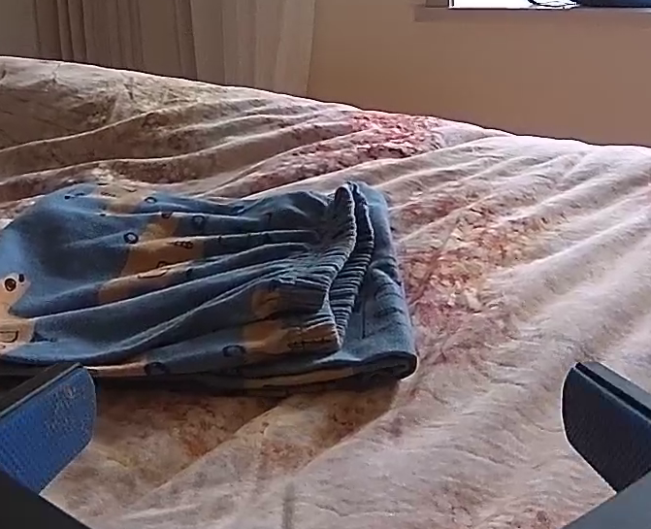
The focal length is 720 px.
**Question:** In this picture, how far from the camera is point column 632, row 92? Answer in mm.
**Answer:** 1491 mm

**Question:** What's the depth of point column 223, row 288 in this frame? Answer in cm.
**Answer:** 31.2 cm

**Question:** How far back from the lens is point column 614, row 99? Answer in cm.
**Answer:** 151.5 cm

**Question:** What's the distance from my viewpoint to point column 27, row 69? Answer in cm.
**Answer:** 65.3 cm

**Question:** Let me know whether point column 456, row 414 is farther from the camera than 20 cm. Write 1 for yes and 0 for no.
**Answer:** 1

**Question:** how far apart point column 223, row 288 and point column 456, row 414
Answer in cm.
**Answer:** 11.4 cm

